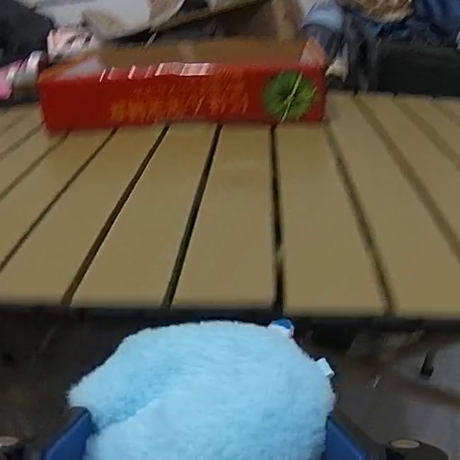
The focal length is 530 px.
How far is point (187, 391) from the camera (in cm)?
12.4
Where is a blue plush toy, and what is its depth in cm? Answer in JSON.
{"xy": [205, 435], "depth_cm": 11.6}
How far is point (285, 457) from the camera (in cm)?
11.7
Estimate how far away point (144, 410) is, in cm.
12.4
